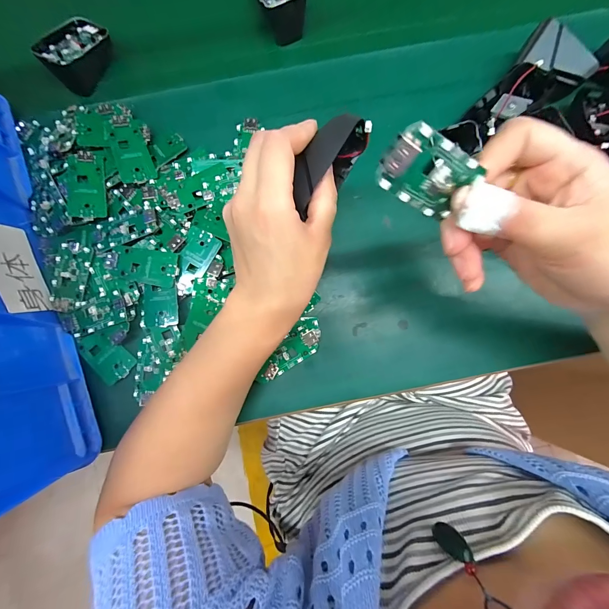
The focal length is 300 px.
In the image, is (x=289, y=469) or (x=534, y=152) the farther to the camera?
(x=289, y=469)

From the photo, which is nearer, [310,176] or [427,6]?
[310,176]

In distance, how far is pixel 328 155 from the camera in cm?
18.1

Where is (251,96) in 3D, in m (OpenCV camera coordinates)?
(-0.060, -0.237, 0.336)

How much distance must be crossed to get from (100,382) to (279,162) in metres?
0.261

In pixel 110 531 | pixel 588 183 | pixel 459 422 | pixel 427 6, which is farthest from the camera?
pixel 427 6

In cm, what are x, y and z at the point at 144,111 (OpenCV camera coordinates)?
(-16.9, -20.3, 31.1)

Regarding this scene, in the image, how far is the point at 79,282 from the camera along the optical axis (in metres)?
0.277

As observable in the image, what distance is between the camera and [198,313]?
274mm

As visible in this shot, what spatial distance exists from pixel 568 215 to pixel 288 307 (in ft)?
0.505

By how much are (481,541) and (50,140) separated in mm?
494

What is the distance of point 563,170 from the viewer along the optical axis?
0.146 metres

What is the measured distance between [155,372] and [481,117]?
40.7 centimetres

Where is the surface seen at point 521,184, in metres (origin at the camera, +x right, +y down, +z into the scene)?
(0.119, -0.065, 0.162)

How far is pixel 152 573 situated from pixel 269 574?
67 millimetres

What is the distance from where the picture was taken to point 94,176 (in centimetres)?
28.6

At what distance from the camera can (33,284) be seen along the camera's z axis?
27.2 cm

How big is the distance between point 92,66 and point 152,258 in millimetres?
225

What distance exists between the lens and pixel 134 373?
283 mm

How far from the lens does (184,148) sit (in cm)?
30.2

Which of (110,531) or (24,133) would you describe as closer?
(110,531)

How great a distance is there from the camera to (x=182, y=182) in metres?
0.287

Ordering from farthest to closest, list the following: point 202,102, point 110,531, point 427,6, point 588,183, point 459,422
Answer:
1. point 427,6
2. point 459,422
3. point 202,102
4. point 110,531
5. point 588,183
